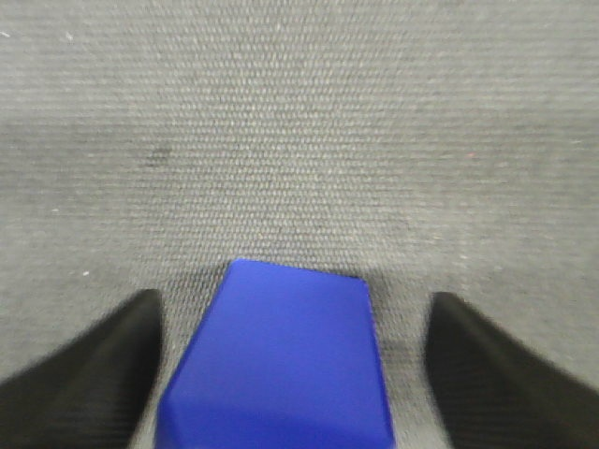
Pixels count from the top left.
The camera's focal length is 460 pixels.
(1) distance from camera to point (204,426)? A rough figure will do. Reply in plain English.
Solution: 8 cm from the camera.
(2) Let me know the depth of point (211,143). A rough figure will do. Reply in plain English.
Solution: I'd estimate 15 cm.
(3) Please report the distance between the lens and point (456,375). A rough figure will do. Reply in plain English.
Solution: 11 cm from the camera.
